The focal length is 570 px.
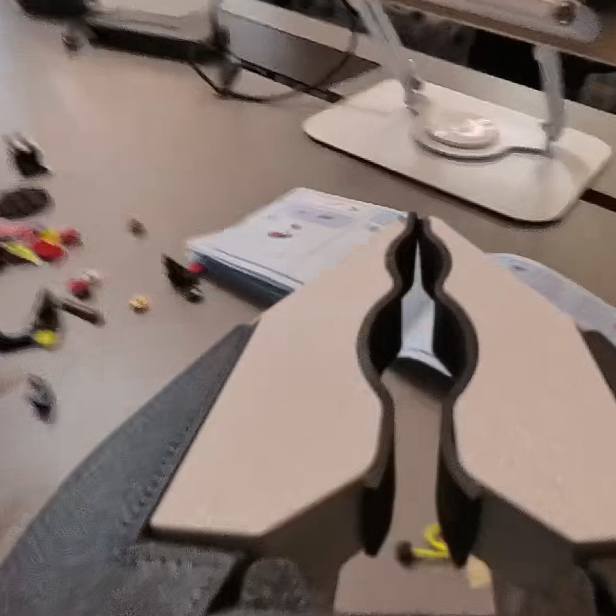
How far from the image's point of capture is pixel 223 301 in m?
0.32

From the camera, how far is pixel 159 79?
547 millimetres

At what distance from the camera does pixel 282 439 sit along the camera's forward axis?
7.9 cm

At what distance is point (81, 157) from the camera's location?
44.2 centimetres

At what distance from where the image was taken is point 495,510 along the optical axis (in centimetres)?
6.7

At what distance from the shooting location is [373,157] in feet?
1.41

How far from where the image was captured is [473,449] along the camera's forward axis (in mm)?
72

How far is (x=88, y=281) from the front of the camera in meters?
0.34
